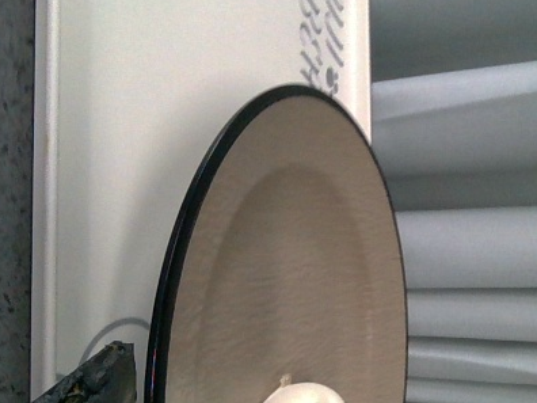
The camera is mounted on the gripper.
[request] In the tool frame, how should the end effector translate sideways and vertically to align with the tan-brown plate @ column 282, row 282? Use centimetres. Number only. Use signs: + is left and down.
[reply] 1.6, 7.2
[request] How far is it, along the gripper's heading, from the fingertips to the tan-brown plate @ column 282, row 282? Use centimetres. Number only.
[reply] 12.8
